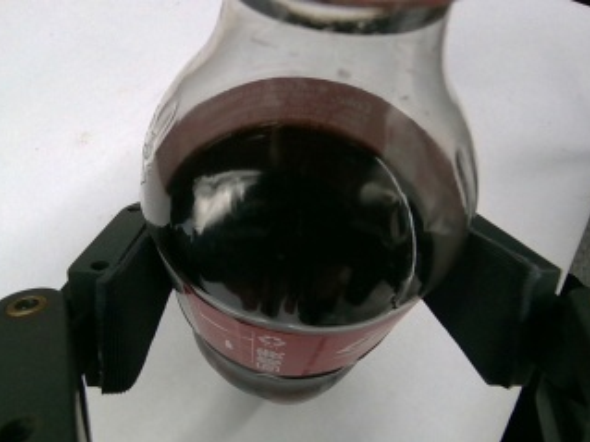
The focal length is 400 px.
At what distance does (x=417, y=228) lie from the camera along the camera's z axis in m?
0.075

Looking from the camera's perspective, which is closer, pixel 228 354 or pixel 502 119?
pixel 228 354

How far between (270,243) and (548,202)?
239 mm

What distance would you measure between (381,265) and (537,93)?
297 millimetres

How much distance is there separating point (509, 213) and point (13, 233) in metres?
0.282

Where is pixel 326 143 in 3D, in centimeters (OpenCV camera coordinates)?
(0.5, -1.3, 6.8)

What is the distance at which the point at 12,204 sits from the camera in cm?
21.8

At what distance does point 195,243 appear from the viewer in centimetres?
7.2

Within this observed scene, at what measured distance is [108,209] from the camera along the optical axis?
0.222 metres

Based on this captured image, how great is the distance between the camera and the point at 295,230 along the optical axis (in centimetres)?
6.9

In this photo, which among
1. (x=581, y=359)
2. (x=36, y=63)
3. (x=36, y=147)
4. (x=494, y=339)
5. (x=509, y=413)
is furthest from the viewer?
(x=36, y=63)

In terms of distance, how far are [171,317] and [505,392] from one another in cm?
16.2

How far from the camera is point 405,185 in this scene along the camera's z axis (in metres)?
0.073

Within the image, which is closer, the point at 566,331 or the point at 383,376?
the point at 566,331

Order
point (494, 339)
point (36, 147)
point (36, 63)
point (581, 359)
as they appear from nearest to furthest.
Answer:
point (581, 359) → point (494, 339) → point (36, 147) → point (36, 63)

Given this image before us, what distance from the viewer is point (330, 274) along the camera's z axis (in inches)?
2.78

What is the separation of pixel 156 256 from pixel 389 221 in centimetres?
5.3

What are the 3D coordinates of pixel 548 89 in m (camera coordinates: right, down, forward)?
(0.184, -0.096, 0.306)

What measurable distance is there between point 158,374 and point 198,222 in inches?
5.44

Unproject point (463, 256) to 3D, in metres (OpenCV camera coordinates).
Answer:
(0.039, 0.008, 0.097)

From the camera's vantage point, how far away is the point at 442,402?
0.616 ft

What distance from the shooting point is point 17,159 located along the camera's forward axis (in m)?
0.234

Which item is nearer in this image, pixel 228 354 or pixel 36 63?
pixel 228 354
